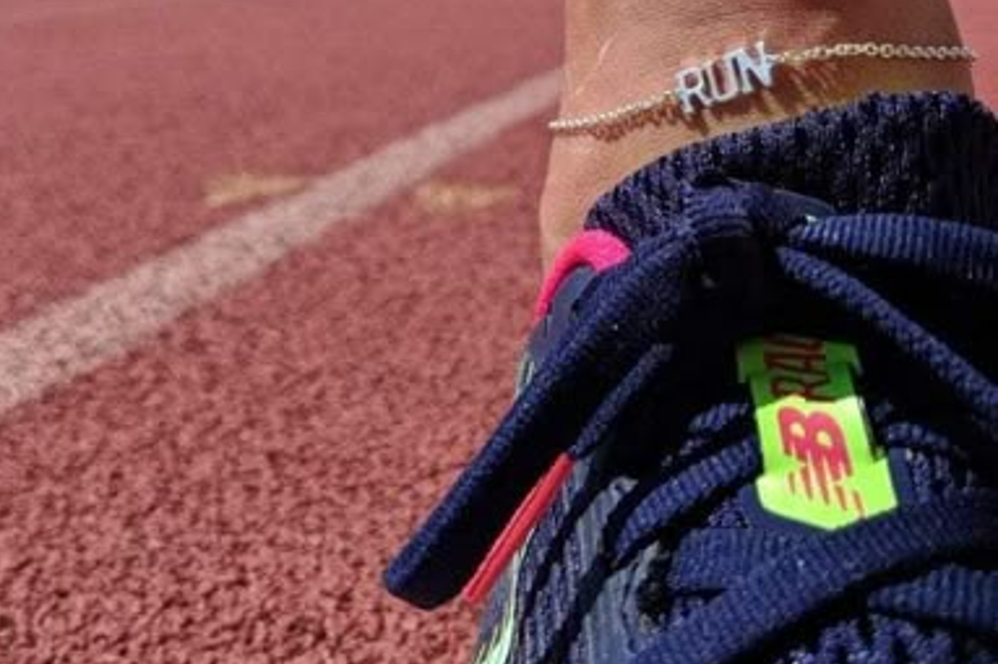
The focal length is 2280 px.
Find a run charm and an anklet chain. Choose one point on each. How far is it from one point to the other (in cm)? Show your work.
Run charm: pixel (725, 76), depth ≈ 38.4 cm
Anklet chain: pixel (751, 76), depth ≈ 38.1 cm
Gap in the image plane ≈ 0.4 cm
Depth gap = 38.4 - 38.1 = 0.3 cm
Total distance = sqrt(gap in the image plane^2 + depth gap^2) = sqrt(0.4^2 + 0.3^2) = 0.5 cm
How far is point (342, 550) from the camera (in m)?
0.473
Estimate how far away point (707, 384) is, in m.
0.356
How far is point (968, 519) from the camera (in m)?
0.331
